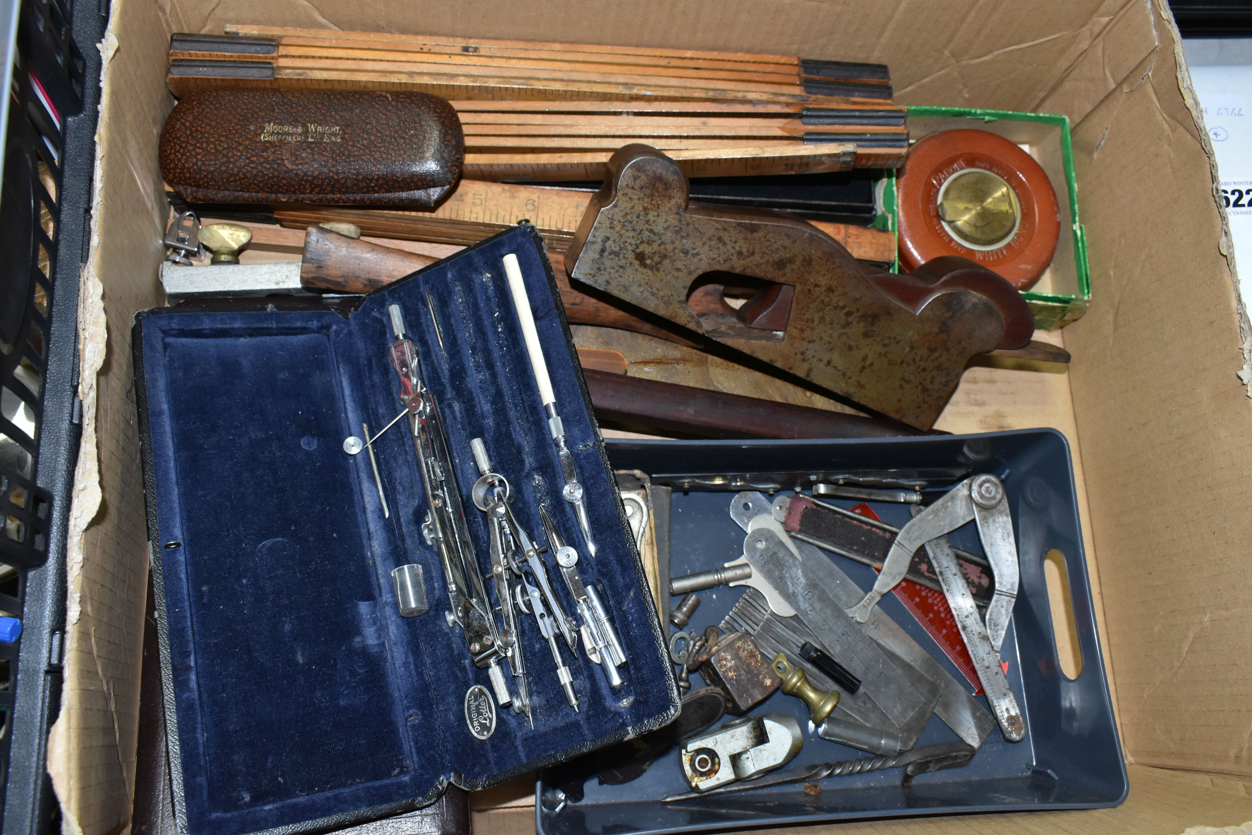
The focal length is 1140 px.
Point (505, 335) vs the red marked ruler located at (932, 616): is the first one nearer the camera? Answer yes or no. Yes.
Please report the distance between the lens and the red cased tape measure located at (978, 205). 50.7 cm.
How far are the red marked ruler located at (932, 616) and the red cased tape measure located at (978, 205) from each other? 18.3 cm.
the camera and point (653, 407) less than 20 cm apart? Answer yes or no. No.
